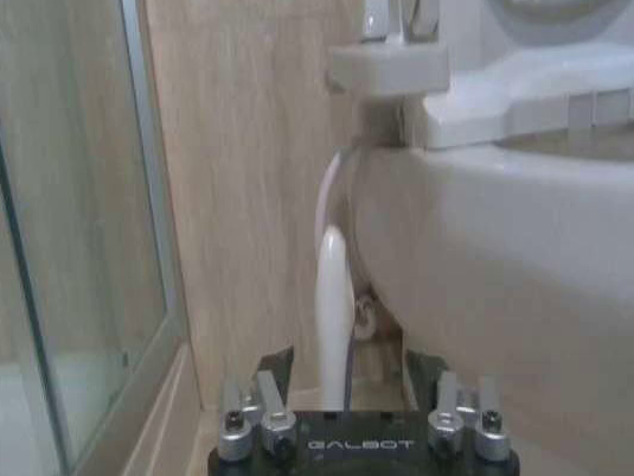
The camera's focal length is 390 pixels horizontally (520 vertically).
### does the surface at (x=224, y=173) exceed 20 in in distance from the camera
yep

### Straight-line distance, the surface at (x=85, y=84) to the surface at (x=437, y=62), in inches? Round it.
It's about 24 in.

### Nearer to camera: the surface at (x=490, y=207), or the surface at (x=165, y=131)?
The surface at (x=490, y=207) is the nearer one.

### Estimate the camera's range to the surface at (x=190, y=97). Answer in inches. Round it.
Depth: 30 in.

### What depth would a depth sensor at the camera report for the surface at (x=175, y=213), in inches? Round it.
Estimated at 31 in.

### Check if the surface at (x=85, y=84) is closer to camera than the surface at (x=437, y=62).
nope

